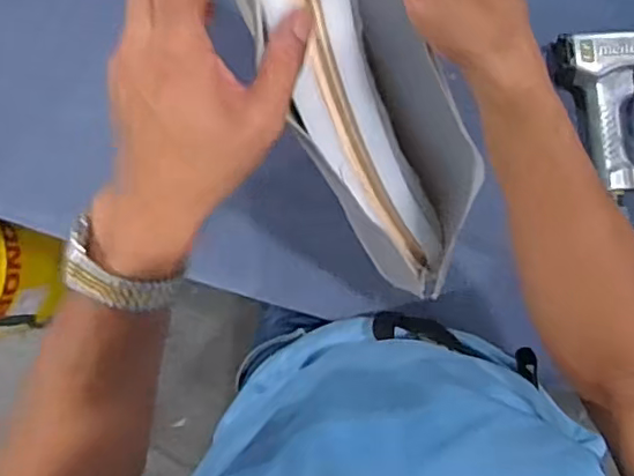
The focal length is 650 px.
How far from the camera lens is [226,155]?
1.056 ft

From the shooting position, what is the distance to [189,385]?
1551mm

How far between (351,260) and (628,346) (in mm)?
376

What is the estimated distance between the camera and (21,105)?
2.535 ft

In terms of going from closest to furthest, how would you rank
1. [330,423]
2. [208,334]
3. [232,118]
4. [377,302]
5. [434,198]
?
[232,118]
[330,423]
[434,198]
[377,302]
[208,334]

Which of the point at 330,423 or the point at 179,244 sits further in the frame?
the point at 330,423

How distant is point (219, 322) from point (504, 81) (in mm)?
1312

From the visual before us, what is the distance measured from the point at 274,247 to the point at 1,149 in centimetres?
32.9

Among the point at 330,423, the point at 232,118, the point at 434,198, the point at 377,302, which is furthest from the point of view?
the point at 377,302

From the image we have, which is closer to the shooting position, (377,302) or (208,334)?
(377,302)

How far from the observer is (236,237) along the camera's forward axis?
71.4 centimetres

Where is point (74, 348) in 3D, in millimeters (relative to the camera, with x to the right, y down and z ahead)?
(-115, 52, 356)

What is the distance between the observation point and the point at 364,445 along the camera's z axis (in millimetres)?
388

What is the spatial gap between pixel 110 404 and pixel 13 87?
52.0 cm

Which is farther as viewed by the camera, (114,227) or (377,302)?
(377,302)

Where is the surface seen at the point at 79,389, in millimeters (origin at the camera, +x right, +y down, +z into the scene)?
(-114, 73, 360)

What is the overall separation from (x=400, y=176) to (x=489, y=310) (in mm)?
232

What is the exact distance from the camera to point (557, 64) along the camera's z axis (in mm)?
646

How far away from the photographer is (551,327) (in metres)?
0.386

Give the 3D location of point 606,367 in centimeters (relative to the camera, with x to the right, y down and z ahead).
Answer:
(16.9, 7.6, 36.5)

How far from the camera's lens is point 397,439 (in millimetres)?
387

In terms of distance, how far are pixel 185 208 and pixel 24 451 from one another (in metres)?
0.147

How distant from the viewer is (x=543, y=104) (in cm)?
30.4
